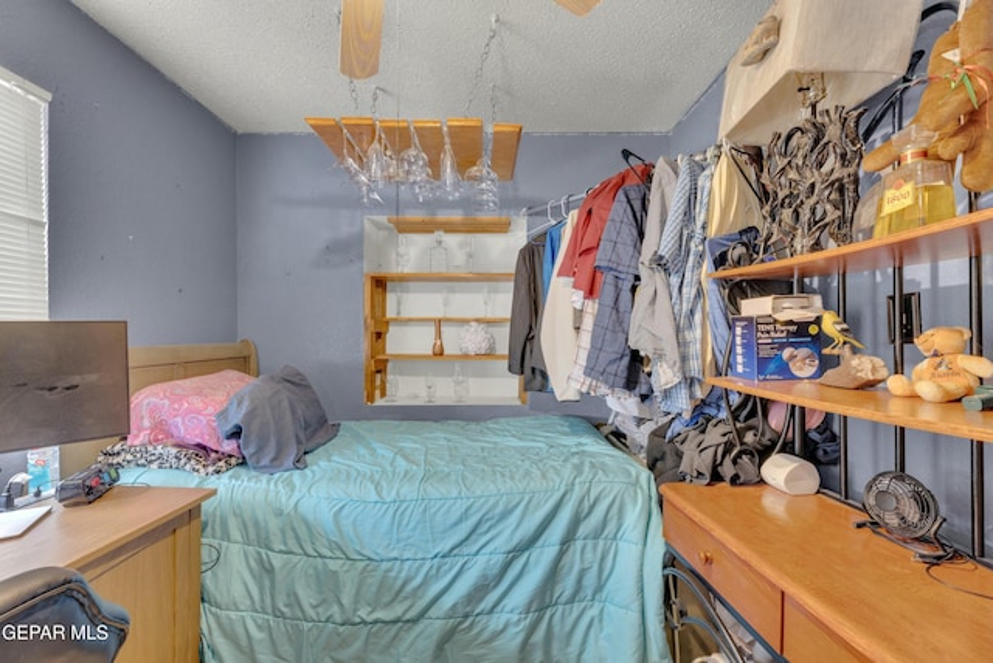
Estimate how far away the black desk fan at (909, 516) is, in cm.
94.7
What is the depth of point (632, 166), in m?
1.770
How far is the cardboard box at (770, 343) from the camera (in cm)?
123.5
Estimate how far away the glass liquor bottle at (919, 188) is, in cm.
84.9
